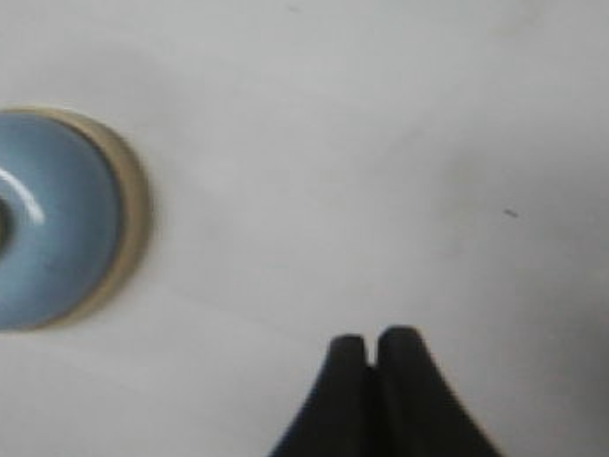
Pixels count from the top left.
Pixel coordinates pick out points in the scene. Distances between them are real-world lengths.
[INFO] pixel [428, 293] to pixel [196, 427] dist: 7.6 centimetres
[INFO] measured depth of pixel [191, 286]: 25.3 centimetres
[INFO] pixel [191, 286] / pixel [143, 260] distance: 1.6 centimetres
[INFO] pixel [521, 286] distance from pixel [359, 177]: 5.4 centimetres
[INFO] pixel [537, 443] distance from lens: 24.1 centimetres
